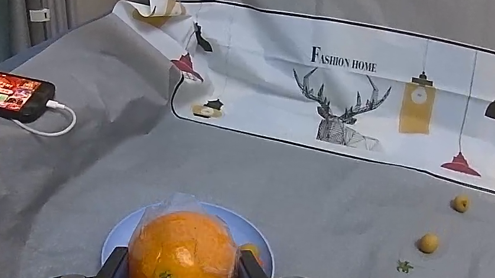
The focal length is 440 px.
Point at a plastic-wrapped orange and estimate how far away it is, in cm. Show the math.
Position in the image: (181, 264)
Edge pixels: (128, 261), (234, 273)
Span in pixels = sqrt((234 - 128)^2 + (273 - 261)^2) = 107 px
True span ≈ 3.1 cm
Distance = focal length * true span / span in pixels = 440 * 3.1 / 107 = 12.7 cm
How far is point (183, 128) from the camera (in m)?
0.771
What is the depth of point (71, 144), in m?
0.560
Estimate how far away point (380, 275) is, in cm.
49.9
